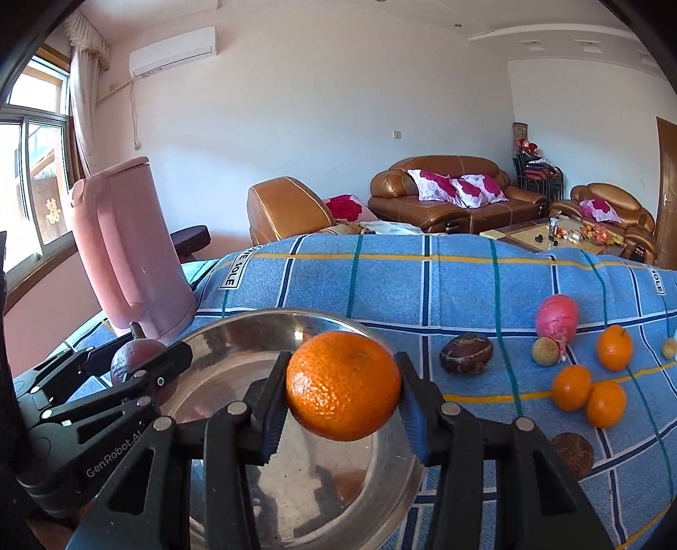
- What's the distance to the steel basin at [262, 326] from the camera position, in m?
- 0.241 m
- What's the distance to the blue checked cloth at [423, 288] from the camera position, in m?
- 0.259 m
- What's the distance to the brown fruit at [466, 353] from the camera position, in m?
- 0.179 m
